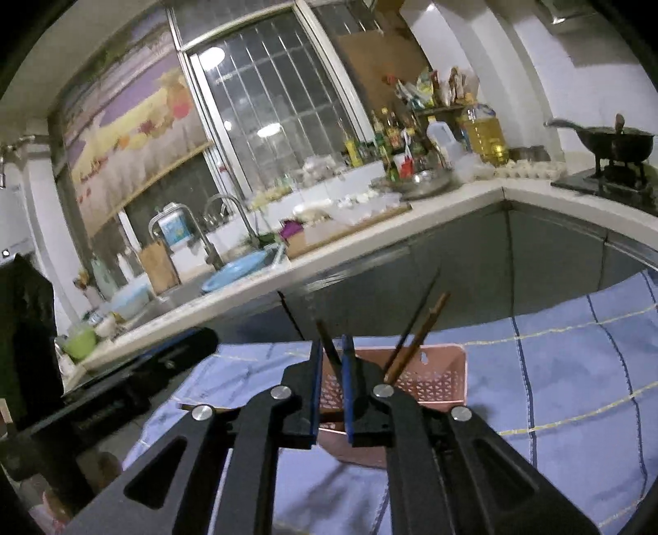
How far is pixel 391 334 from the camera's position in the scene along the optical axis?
29.46 inches

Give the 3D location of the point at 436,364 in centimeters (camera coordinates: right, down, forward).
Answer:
(10.6, 8.5, 23.2)

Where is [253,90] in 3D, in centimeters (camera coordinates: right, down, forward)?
(-43.0, -104.0, 104.2)

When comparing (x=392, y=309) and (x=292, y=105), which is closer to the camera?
(x=392, y=309)

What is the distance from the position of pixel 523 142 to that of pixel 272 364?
4.178ft

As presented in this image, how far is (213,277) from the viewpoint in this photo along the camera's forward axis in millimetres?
884

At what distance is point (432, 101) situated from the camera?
31.23 inches

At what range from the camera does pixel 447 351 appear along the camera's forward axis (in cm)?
21.8

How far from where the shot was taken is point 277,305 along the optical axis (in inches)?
26.64

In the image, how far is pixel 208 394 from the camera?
44.2 centimetres

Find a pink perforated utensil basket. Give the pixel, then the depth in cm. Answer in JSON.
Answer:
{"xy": [432, 377], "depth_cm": 23.9}

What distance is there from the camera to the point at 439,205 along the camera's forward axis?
2.119 feet

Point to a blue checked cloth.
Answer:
[576, 370]

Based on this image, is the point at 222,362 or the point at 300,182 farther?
the point at 300,182

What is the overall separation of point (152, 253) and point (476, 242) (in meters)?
1.419

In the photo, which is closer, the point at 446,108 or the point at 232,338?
the point at 232,338

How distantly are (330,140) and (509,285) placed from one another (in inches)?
43.61

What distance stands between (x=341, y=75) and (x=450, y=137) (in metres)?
0.614

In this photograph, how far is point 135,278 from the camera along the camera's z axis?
1153 millimetres

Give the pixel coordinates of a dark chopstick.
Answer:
[326, 341]
